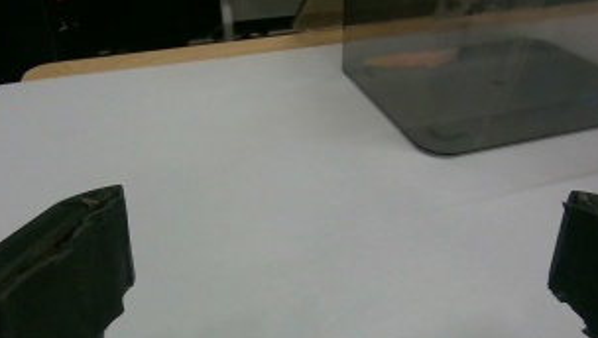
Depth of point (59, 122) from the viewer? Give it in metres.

Around 0.311 metres.

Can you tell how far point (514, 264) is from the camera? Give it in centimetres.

Around 20.0 centimetres.

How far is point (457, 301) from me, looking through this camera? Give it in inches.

Around 7.2 inches.

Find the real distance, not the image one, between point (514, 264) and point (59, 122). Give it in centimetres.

Around 30.9 centimetres.

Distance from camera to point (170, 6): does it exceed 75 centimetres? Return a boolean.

True

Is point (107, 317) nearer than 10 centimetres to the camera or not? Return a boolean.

True

